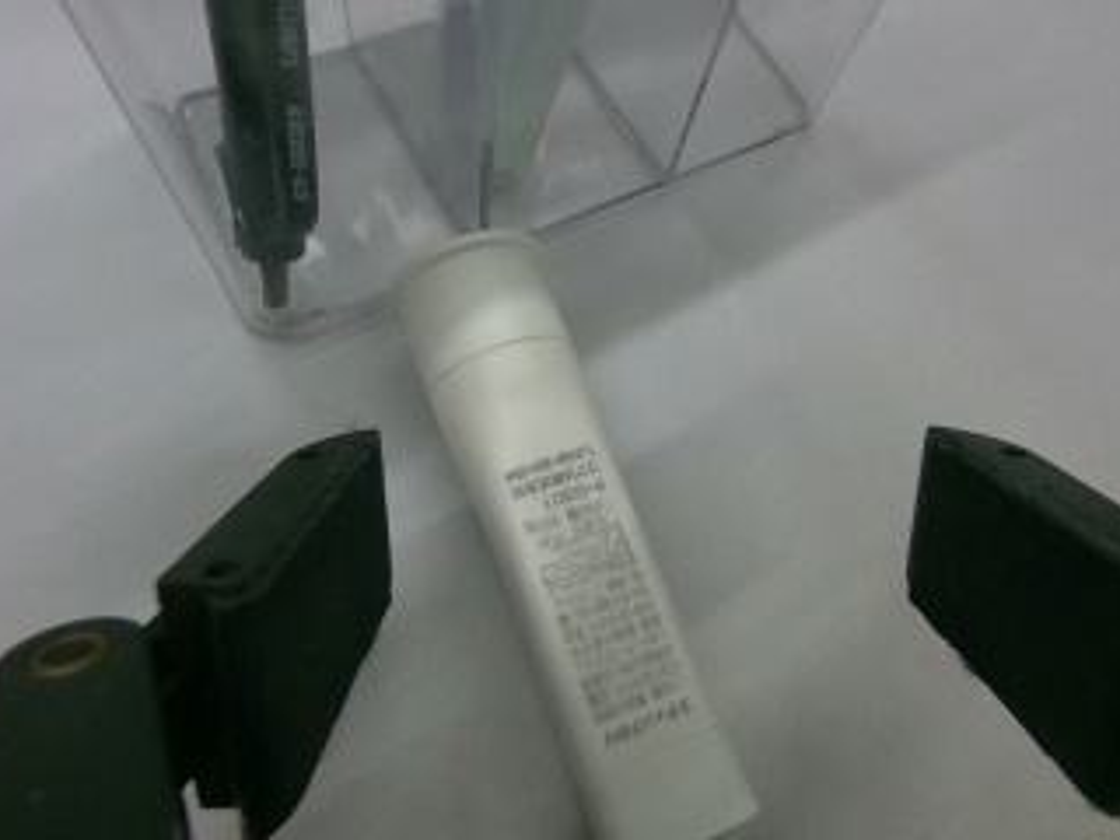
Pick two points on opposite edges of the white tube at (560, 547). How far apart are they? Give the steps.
Physical size: about 1.9 cm
Edges: (503, 570), (633, 519)
Apparent size = sqrt((633 - 503)^2 + (570 - 519)^2) = 140 px
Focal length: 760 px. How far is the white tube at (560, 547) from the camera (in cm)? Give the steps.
Depth = focal length * physical size / apparent size = 760 * 1.9 / 140 = 10.3 cm
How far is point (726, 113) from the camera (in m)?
0.14
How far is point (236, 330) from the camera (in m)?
0.13
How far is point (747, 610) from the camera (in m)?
0.12
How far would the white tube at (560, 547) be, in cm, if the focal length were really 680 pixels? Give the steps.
Depth = focal length * physical size / apparent size = 680 * 1.9 / 140 = 9.2 cm
